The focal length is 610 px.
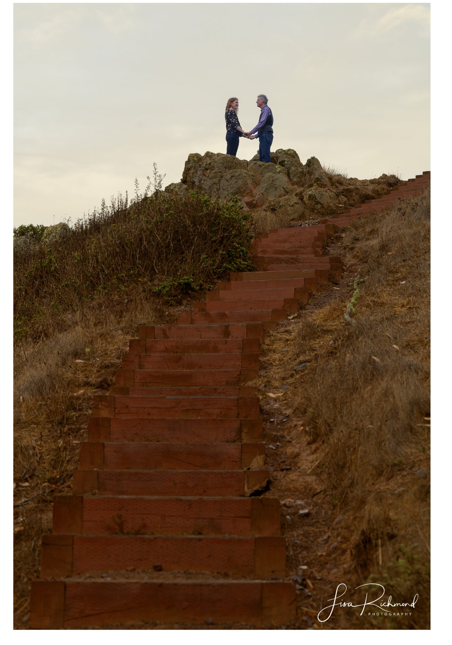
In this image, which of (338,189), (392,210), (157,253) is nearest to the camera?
(157,253)

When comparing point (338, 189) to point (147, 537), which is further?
point (338, 189)

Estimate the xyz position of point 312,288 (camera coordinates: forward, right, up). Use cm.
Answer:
(896, 128, 51)

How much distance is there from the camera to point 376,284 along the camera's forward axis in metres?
8.42

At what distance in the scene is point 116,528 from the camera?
4.59 meters

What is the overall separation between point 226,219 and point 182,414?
214 inches

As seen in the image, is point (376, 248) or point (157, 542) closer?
point (157, 542)

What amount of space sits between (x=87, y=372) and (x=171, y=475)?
2.35 m

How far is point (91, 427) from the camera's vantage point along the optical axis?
5.48 meters

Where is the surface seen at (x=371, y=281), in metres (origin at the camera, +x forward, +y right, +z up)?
(8.56, 2.05, 0.58)

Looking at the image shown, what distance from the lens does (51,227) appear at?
1529 centimetres

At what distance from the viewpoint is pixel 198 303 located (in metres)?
8.50

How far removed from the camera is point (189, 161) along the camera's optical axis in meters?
17.0

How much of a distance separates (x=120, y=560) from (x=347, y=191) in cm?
1351

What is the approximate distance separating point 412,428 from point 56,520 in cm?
283

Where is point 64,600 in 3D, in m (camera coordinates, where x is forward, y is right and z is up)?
(3.99, -1.06, -1.83)

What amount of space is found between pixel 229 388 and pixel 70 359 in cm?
223

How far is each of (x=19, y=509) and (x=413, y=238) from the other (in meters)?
7.26

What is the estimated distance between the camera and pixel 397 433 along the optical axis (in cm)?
469

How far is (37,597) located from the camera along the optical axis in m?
3.99

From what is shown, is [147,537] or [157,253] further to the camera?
[157,253]

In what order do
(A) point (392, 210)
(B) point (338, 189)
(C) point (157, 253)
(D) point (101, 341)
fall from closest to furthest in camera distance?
(D) point (101, 341)
(C) point (157, 253)
(A) point (392, 210)
(B) point (338, 189)

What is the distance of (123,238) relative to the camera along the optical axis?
10217mm
